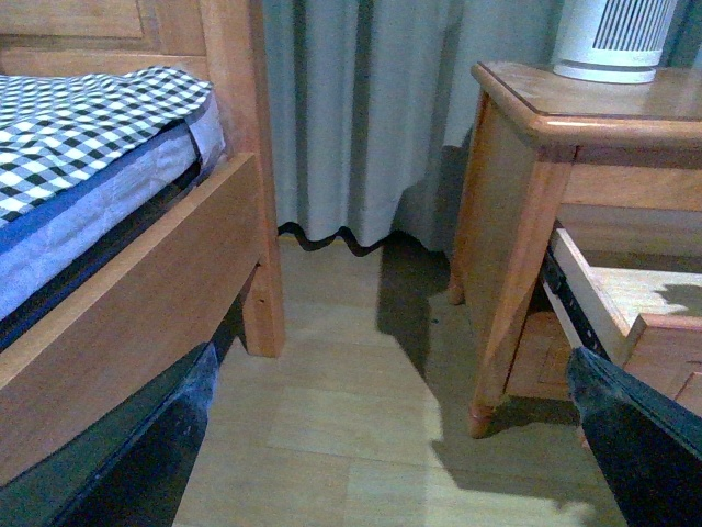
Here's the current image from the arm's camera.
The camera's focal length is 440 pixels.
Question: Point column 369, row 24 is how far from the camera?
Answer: 87 cm

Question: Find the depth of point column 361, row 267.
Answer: 110 cm

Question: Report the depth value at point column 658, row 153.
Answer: 43 cm

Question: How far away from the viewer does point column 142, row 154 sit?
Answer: 41 cm

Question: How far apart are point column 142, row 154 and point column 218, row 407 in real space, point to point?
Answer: 46 cm

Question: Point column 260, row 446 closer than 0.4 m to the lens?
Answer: No

